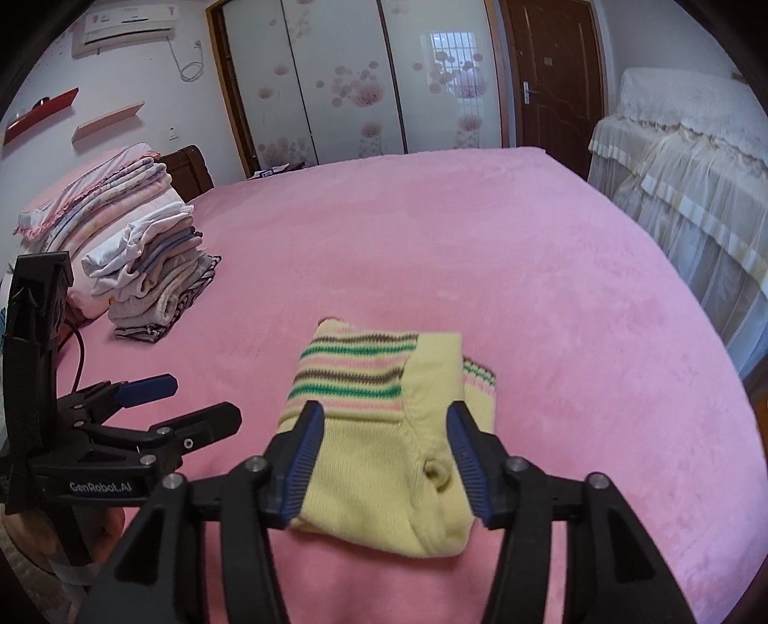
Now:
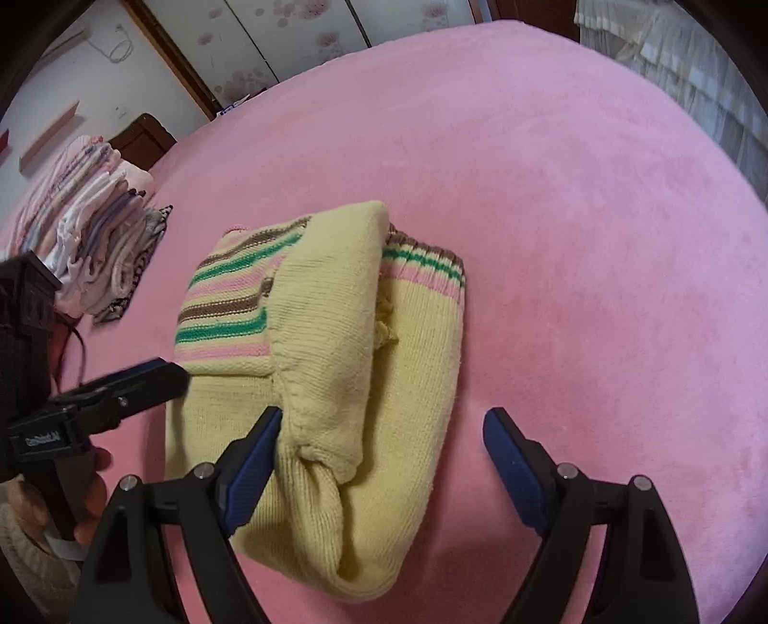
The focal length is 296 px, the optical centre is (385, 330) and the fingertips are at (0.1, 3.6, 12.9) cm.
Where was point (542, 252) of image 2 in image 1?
[540, 374]
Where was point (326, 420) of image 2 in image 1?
[444, 446]
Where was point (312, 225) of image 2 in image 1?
[422, 341]
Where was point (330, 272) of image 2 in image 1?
[441, 372]
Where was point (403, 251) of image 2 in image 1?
[466, 366]
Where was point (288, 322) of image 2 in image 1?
[418, 394]
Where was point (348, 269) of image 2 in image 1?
[451, 372]
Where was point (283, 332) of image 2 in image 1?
[416, 399]
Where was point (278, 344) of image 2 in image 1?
[412, 405]
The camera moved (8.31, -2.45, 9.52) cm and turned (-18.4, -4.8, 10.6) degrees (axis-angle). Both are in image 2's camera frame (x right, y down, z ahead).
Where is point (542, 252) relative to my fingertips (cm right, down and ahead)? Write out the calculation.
Same point in image 1: (540, 374)
Lens distortion: too large to triangulate
Depth ≈ 15.2 cm
Right of the camera ≈ 9.2 cm
Down from the camera ≈ -4.6 cm
From the fingertips = (right, down, depth) - fingertips = (9.2, -4.6, 15.2) - (0.1, 3.6, 12.9) = (9.1, -8.2, 2.3) cm
Would closing now pinch that exact spot? no
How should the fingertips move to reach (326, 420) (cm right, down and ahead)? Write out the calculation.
Same point in image 1: (444, 446)
Lens distortion: too large to triangulate
Depth ≈ 10.5 cm
Right of the camera ≈ -2.2 cm
Down from the camera ≈ 3.4 cm
From the fingertips = (right, down, depth) - fingertips = (-2.2, 3.4, 10.5) - (0.1, 3.6, 12.9) = (-2.3, -0.2, -2.4) cm
Would closing now pinch that exact spot? maybe
